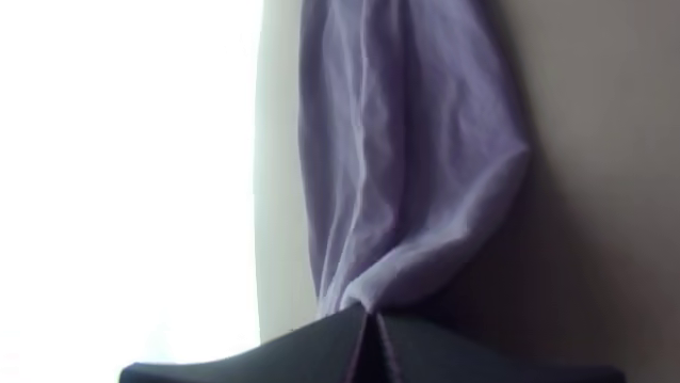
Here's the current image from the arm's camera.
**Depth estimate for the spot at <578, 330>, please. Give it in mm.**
Close to 101 mm.

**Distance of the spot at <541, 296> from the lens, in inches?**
The spot at <541, 296> sits about 4.6 in away.

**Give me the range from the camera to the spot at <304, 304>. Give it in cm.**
The camera is 31.7 cm from the spot at <304, 304>.

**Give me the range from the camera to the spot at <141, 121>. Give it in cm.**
61.3 cm, roughly.

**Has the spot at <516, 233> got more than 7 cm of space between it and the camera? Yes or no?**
yes

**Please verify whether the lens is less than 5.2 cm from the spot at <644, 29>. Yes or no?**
no

